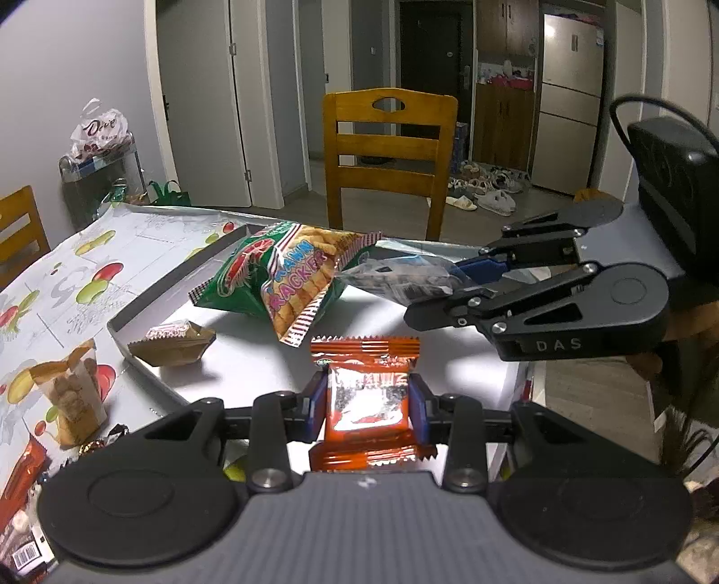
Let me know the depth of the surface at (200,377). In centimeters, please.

22.1

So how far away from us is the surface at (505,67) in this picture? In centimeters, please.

253.0

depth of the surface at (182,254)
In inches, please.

14.9

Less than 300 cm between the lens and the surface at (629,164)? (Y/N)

Y

